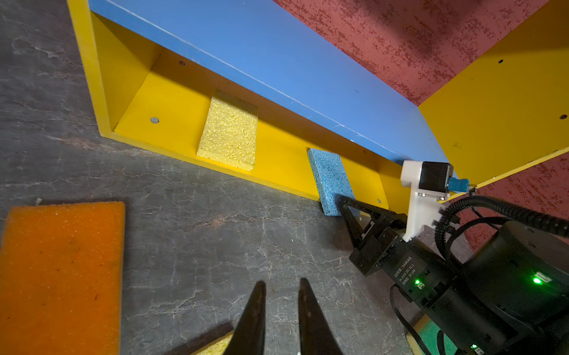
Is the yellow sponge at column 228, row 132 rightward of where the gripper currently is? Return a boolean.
false
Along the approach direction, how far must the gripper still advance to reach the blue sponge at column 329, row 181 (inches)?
approx. 9.8 inches
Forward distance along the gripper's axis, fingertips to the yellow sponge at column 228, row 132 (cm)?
approx. 22.1 centimeters
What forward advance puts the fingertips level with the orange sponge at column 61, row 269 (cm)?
approx. 4.1 centimeters
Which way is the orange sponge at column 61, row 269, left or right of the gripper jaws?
left
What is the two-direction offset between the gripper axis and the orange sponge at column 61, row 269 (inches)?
left 6.5 inches / down 1.5 inches
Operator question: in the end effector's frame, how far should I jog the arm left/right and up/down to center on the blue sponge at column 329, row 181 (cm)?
right 8.3 centimeters / down 7.9 centimeters
